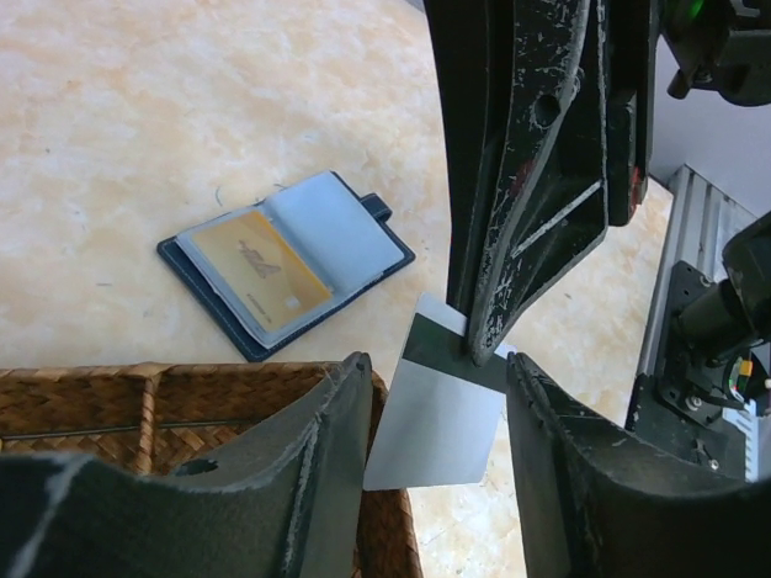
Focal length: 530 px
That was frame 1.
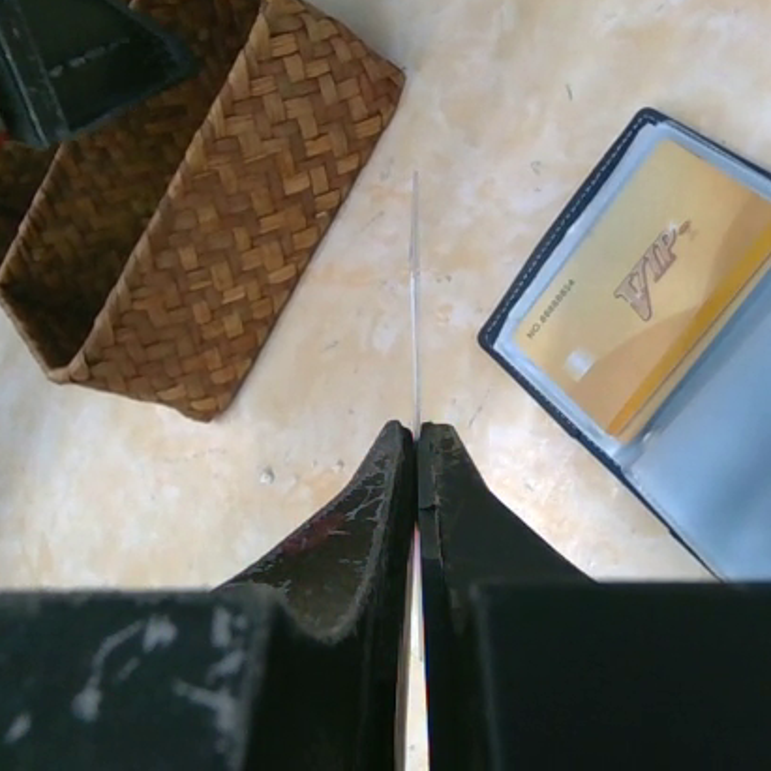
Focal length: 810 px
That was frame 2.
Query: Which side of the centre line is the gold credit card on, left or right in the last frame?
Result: right
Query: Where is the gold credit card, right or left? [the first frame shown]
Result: left
